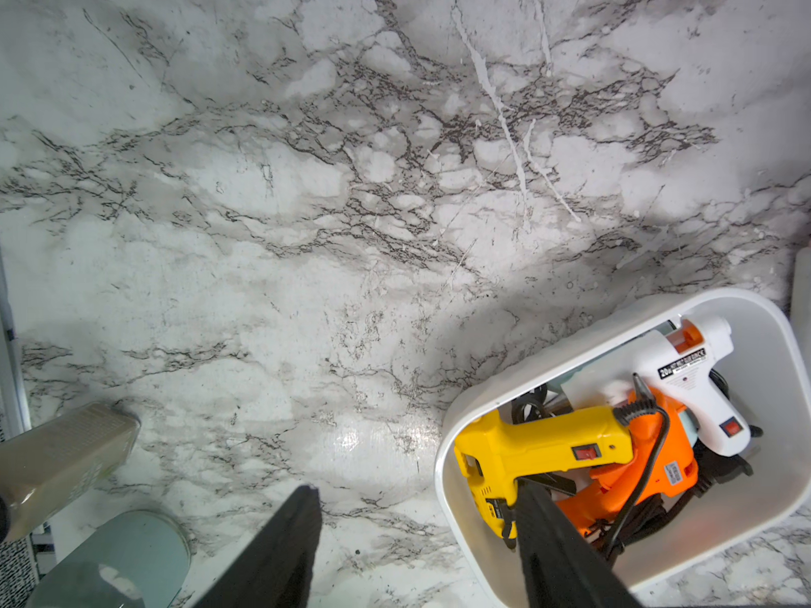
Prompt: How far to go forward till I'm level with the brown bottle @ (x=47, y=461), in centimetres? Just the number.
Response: 8.8

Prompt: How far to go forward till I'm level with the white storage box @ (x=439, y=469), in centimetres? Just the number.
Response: 9.1

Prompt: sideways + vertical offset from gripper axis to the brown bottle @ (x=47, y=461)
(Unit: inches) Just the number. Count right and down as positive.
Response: -9.0, 3.5

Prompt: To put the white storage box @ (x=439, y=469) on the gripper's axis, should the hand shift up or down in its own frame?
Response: down

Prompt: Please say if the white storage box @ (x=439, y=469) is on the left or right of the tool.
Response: right

